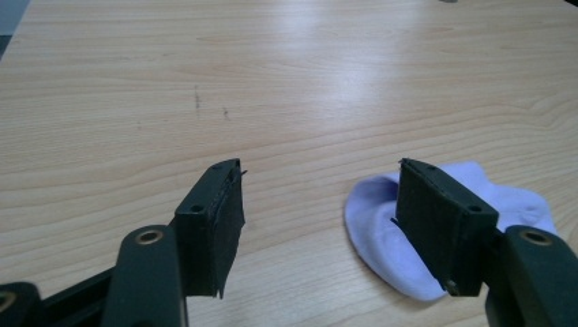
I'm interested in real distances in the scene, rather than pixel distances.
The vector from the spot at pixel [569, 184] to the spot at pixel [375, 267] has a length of one hundred eighty-five millimetres.
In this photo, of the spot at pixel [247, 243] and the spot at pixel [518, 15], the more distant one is the spot at pixel [518, 15].
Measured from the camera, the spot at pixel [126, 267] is fifty-six millimetres away.
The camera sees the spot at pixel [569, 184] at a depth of two hundred twenty-six millimetres.
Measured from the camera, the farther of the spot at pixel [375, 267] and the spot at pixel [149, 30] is the spot at pixel [149, 30].
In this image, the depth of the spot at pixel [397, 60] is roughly three hundred eighteen millimetres.
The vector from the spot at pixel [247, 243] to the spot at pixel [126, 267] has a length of one hundred fourteen millimetres.
